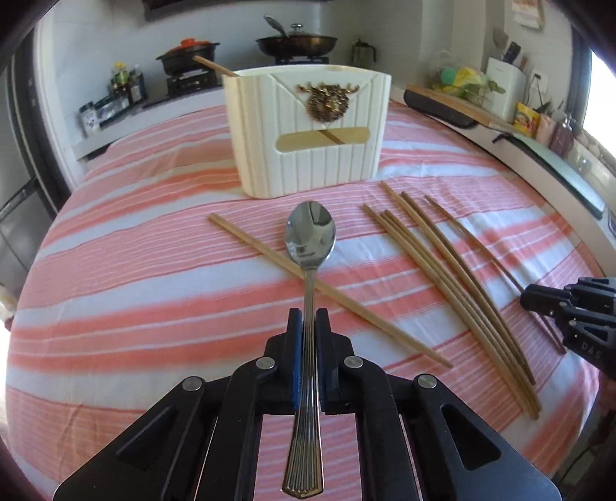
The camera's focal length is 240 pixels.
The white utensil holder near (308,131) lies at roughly 19.3 centimetres from the camera.
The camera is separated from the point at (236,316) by 15.0 centimetres.
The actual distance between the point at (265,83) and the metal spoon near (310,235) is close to 12.6 centimetres.
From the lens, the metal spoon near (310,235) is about 16.4 centimetres away.
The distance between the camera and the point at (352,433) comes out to 10.0 centimetres.
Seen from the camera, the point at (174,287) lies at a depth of 16.2 centimetres.
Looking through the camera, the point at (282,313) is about 15.2 centimetres away.
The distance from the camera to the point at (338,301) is 15.7 centimetres.
